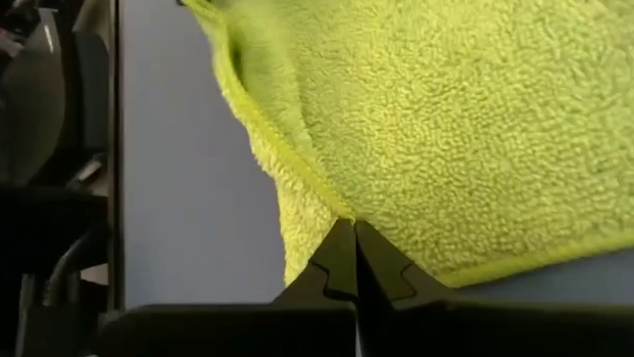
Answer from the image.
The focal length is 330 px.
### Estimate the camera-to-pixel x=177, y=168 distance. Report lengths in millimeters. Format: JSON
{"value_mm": 179}

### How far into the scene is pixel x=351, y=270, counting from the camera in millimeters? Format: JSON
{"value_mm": 72}

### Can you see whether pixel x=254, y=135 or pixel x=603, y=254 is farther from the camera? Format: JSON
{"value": "pixel x=254, y=135"}

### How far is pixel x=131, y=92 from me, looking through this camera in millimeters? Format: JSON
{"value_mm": 222}

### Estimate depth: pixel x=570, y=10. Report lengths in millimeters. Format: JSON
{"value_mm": 93}

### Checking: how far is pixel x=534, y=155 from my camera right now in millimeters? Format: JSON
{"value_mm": 91}

